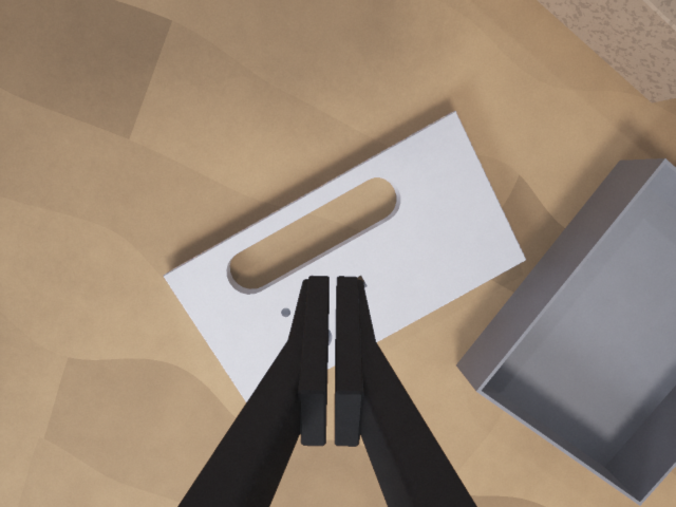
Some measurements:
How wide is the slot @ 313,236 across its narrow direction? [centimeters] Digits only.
2.1
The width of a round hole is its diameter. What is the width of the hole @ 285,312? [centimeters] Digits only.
0.5
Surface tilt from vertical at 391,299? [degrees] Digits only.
90
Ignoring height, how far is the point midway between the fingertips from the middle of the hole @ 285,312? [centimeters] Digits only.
3.5
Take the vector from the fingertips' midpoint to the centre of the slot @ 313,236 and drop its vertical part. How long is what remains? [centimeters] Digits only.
0.7
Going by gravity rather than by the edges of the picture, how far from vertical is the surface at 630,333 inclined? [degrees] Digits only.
90
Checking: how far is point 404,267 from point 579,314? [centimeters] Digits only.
9.9
